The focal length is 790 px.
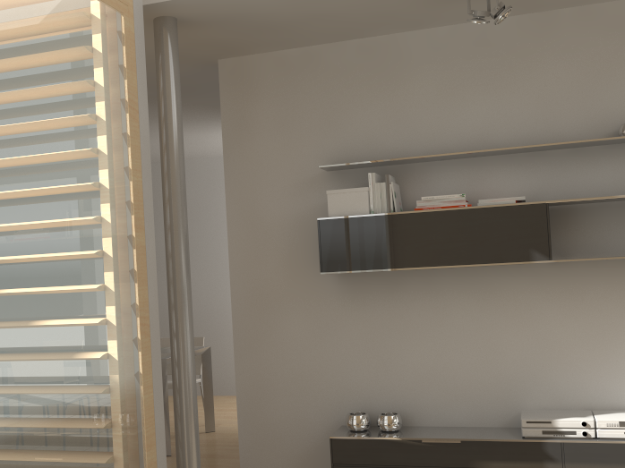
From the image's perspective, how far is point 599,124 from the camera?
4.31 metres

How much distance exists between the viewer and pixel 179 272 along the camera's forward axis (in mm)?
3939

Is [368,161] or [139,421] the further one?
[368,161]

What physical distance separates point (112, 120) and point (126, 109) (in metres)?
0.16

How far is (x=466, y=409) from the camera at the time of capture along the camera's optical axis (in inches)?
175

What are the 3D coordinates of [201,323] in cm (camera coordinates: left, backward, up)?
(127, -895, -102)

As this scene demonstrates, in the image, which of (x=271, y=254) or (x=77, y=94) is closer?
(x=77, y=94)

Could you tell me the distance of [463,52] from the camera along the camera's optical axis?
4.50 meters

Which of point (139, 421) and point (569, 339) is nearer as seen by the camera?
point (139, 421)

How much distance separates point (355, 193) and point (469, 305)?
2.92ft

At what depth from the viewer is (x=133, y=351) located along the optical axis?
11.4ft

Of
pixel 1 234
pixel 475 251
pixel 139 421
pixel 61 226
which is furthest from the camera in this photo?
pixel 475 251

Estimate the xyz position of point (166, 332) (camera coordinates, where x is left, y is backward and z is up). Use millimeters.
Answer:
(1691, -9063, -1138)

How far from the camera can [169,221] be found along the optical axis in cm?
395

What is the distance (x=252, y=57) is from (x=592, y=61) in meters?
1.92

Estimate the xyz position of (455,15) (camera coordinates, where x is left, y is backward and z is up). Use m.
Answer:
(-0.76, -4.36, 1.17)

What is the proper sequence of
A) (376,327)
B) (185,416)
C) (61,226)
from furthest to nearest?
(376,327) > (185,416) > (61,226)

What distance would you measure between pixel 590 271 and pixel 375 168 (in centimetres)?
128

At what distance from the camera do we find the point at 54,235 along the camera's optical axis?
2946 millimetres

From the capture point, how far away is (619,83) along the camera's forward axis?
14.1 feet

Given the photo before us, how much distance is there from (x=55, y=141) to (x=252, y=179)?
1.91 metres

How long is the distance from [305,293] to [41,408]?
7.05 ft

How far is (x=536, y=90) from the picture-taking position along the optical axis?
4.40 meters
